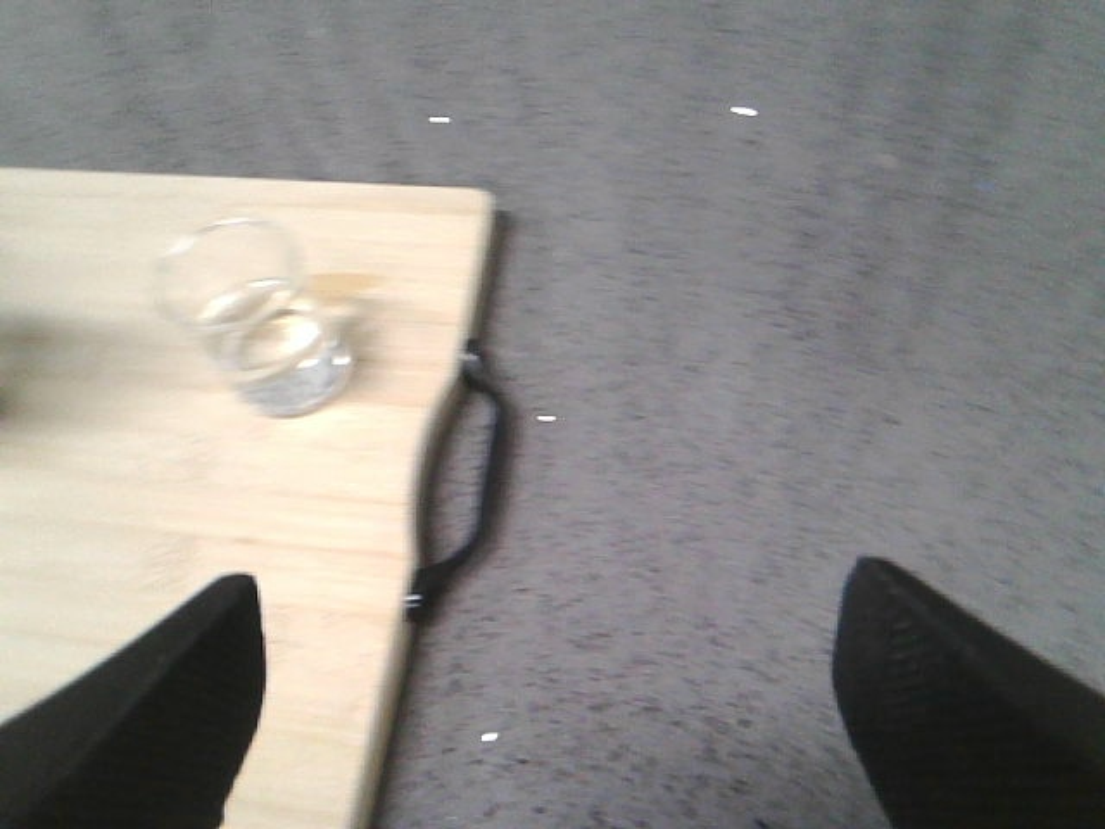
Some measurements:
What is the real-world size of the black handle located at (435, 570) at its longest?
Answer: approx. 9.8 cm
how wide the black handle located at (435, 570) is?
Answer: approx. 3.0 cm
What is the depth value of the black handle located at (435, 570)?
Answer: approx. 28.5 cm
